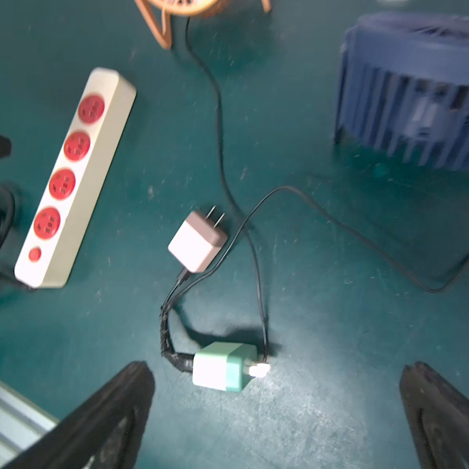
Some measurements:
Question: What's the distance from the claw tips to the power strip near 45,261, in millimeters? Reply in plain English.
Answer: Distance from the fingertips to the power strip near 45,261: 329 mm.

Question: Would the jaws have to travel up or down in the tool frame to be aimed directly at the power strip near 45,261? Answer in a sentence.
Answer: It's down in the gripper's frame.

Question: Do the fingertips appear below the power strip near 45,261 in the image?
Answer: Yes.

